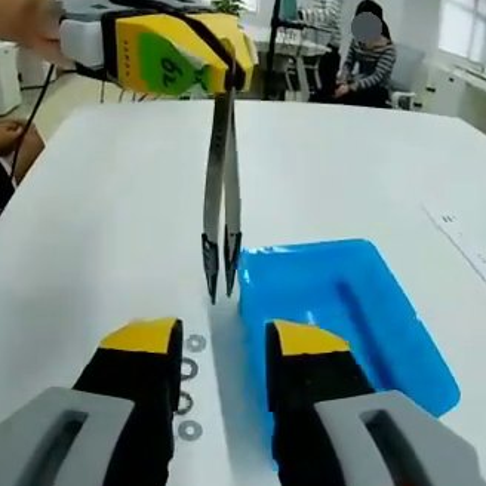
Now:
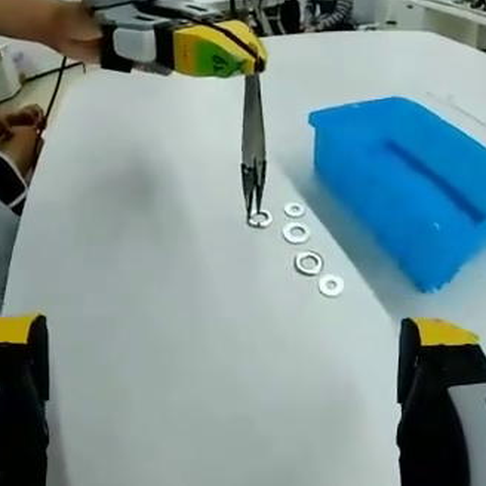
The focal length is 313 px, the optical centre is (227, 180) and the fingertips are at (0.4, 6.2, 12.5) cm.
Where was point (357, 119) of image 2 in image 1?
[301, 261]
